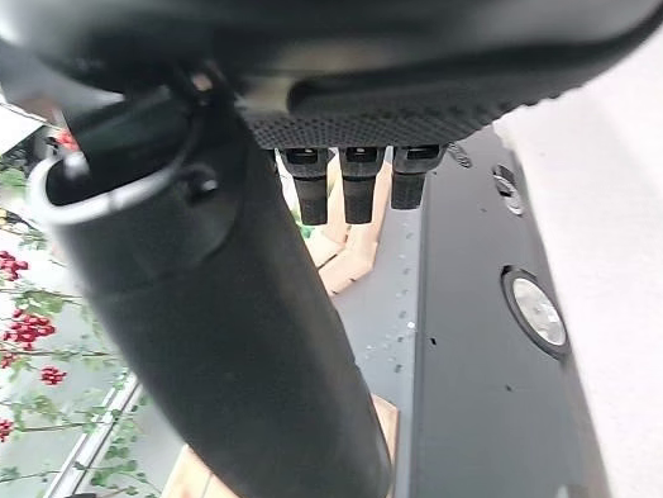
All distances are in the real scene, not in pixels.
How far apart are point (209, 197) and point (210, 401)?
0.04m

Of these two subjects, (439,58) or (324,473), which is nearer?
(439,58)

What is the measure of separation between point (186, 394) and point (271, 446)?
1.9 cm

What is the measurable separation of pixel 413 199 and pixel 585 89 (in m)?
1.35

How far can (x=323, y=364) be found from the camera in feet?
0.24

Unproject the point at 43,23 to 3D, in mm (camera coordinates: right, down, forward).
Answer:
(-32, -25, 41)

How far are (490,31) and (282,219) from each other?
1.55 inches

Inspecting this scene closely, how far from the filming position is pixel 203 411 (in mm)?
65

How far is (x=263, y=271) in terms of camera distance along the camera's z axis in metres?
0.06

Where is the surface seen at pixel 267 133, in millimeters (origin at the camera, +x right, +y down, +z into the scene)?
(-14, -24, 79)

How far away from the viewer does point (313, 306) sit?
0.241ft

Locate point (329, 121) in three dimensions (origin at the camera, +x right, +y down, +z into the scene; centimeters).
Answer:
(-0.1, -2.5, 7.4)

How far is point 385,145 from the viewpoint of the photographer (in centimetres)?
8.9

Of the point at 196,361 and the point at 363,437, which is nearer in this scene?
the point at 196,361

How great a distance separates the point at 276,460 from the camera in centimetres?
7.2

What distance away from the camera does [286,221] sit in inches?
2.63

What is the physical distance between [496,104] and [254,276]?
49 mm

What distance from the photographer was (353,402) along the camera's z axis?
84 mm

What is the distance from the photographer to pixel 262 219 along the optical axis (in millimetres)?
61

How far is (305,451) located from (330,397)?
11mm

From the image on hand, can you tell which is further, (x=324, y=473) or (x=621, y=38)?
(x=324, y=473)
